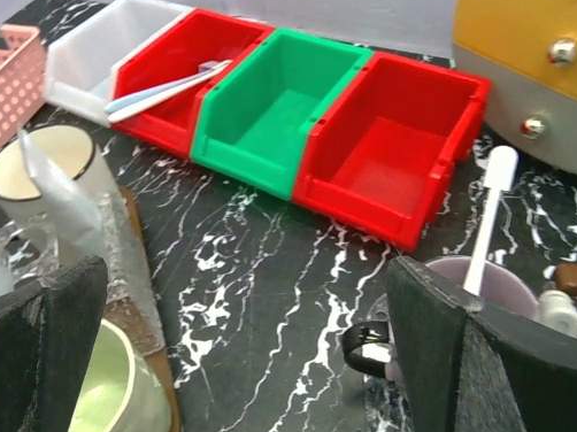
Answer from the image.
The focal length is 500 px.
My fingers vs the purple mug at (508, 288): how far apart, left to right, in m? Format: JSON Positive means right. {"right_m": 0.161}
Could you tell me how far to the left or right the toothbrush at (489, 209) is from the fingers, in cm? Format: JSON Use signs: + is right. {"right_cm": 15.0}
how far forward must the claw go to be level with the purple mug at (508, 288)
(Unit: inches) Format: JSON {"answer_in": 3.1}
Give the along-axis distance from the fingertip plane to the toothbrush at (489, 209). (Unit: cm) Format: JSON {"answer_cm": 12.0}
